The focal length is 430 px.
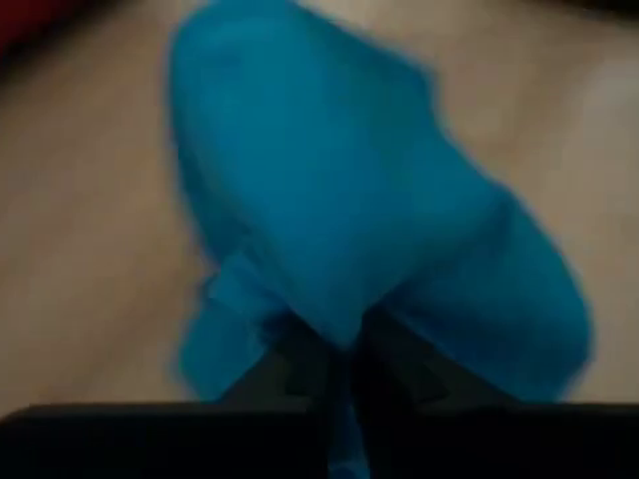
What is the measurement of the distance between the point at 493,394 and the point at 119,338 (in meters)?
0.20

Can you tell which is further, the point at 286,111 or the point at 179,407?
the point at 286,111

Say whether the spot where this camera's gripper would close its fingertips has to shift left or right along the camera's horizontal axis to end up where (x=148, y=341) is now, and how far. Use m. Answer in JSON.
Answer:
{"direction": "left", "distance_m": 0.093}

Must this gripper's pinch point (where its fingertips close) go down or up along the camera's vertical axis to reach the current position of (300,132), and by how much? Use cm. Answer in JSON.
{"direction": "up", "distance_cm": 4.6}

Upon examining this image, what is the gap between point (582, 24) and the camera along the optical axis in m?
0.39

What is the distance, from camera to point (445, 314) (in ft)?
0.38

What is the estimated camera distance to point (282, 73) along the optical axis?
11.2 centimetres

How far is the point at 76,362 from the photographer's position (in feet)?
0.68

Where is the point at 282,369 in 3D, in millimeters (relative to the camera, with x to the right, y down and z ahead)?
(-6, 20, 67)

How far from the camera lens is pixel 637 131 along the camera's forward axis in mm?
305

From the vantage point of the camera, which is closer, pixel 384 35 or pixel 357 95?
pixel 357 95

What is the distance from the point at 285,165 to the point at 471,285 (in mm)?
59

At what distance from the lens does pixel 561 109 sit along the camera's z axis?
0.32 meters

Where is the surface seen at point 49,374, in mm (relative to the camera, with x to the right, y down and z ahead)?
(-130, 65, 203)

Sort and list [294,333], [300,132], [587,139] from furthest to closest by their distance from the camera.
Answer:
[587,139] > [300,132] > [294,333]

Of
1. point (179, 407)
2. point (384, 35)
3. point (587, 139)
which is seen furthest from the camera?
point (384, 35)

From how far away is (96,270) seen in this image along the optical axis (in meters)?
0.24

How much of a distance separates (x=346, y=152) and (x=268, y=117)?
0.072 ft

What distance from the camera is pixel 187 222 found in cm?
25.6

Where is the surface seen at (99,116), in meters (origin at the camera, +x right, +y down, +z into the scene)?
(-0.162, -0.090, 0.312)

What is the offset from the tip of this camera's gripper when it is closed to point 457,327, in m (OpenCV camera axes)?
(0.029, 0.004, 0.007)

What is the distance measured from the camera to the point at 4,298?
22.6 centimetres

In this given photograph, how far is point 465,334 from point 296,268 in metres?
0.05

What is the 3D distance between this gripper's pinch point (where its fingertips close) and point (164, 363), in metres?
0.13

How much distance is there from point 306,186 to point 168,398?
0.15 meters

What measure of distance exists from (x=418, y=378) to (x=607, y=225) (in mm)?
250

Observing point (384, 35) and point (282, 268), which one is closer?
point (282, 268)
